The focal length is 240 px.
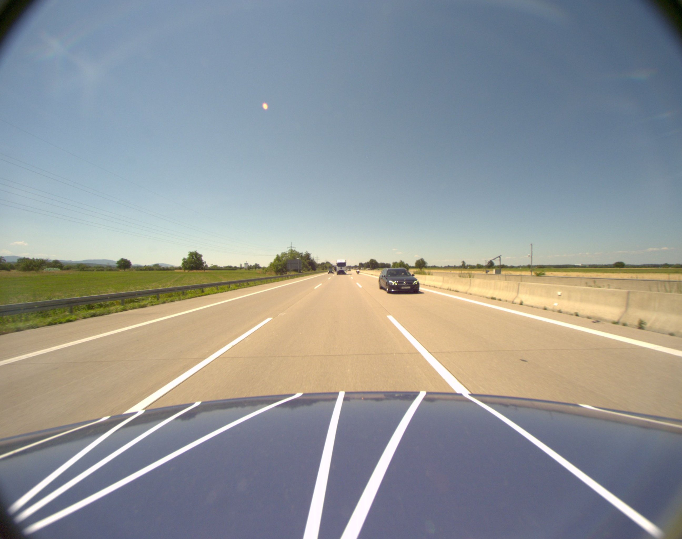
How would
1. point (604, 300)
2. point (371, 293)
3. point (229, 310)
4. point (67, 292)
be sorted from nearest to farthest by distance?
point (604, 300) < point (229, 310) < point (371, 293) < point (67, 292)

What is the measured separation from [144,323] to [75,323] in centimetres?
240

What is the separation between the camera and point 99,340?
244 inches

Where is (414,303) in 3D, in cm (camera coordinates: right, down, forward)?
(321, 140, 1065)

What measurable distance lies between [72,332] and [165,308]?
4110 mm

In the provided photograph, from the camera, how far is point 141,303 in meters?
13.4

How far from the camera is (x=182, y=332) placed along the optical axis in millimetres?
6737

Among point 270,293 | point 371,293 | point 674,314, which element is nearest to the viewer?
point 674,314

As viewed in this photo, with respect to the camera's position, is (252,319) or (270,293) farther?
(270,293)

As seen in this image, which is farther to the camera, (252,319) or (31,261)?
(31,261)

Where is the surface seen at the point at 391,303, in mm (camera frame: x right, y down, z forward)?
(2244, 1423, 10934)

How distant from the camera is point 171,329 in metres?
7.18

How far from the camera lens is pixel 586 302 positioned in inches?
263

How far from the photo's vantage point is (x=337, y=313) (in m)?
8.71

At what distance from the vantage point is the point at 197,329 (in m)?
7.07

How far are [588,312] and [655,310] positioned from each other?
141 centimetres

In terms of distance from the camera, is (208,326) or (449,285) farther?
(449,285)

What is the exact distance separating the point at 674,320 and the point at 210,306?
1475cm

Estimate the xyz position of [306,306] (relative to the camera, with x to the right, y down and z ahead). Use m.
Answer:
(-1.63, 1.53, 10.81)

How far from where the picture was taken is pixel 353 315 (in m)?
8.53

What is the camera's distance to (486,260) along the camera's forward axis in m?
51.3

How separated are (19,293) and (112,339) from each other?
36.2 m

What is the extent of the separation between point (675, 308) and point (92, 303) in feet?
56.2
